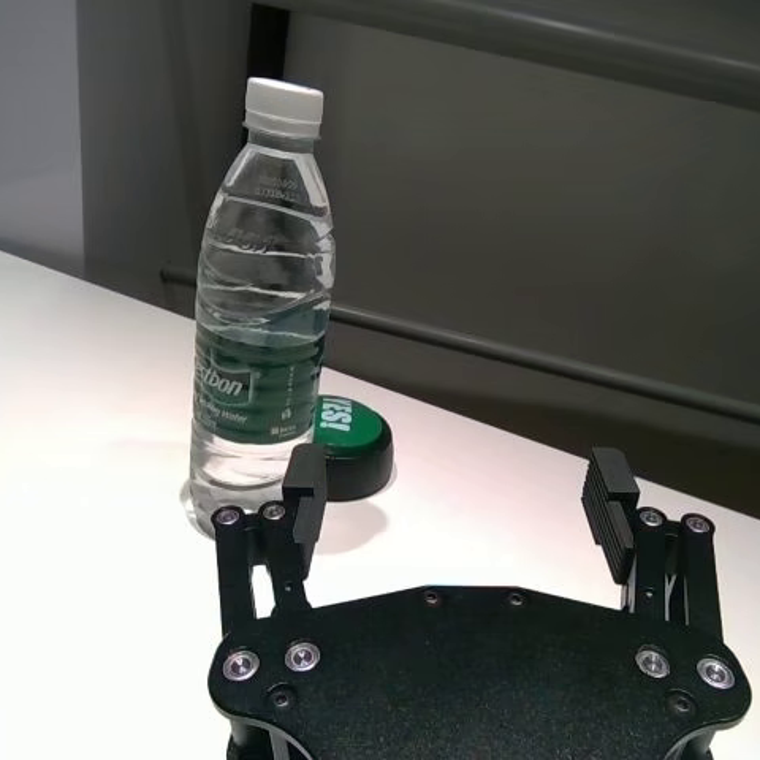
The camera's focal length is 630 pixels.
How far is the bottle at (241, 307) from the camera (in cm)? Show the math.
Actual size: about 6.1 cm
Endpoints: (194, 301), (328, 319)
Size in pixels = sqrt((328 - 194)^2 + (319 - 301)^2) = 135 px
Distance = focal length * actual size / size in pixels = 630 * 6.1 / 135 = 28.5 cm
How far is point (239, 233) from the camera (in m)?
0.264
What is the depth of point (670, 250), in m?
0.851
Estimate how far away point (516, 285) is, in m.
0.917
